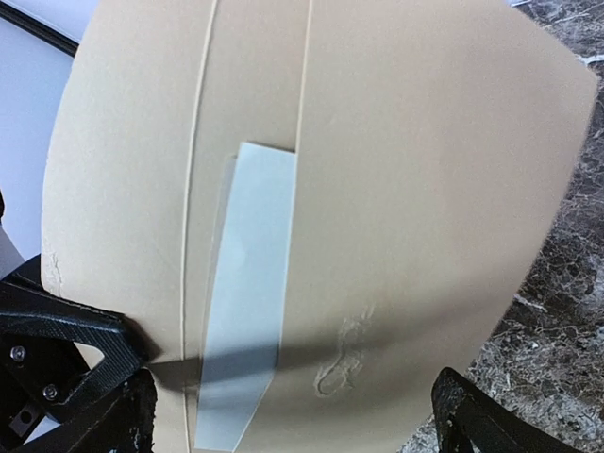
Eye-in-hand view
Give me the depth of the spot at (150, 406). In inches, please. 3.5
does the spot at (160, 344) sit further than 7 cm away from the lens yep
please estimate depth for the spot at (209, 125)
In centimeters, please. 6.3
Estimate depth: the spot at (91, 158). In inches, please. 2.5
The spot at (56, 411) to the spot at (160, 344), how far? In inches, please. 2.8
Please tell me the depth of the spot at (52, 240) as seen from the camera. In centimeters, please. 7.3
